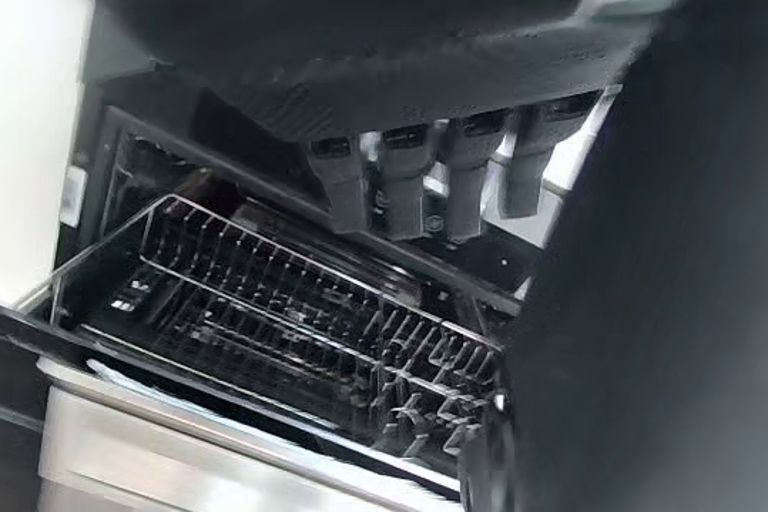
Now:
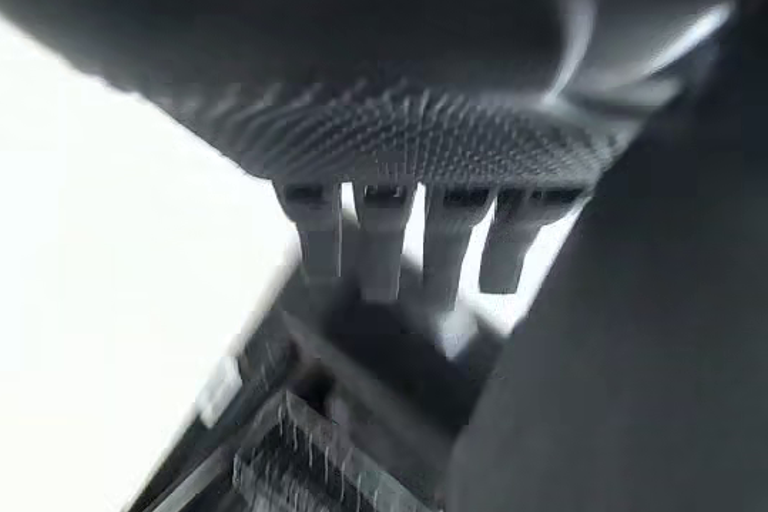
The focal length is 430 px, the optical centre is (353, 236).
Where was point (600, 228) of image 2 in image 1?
on the gripper
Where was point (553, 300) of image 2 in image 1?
on the gripper
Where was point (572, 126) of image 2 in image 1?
on the gripper
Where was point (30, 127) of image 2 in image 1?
out of view
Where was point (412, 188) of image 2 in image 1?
on the gripper
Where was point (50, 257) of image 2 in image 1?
out of view
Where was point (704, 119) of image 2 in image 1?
on the gripper
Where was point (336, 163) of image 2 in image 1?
on the gripper
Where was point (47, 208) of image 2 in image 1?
out of view
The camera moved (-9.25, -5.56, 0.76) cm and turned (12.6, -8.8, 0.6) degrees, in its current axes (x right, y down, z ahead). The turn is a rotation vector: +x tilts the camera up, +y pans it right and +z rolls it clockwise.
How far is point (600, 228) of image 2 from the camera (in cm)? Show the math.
Match in image 1: it moves with the camera, so can't triangulate
Depth ≈ 7.2 cm
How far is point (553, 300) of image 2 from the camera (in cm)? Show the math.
Match in image 1: it moves with the camera, so can't triangulate
Depth ≈ 8.2 cm
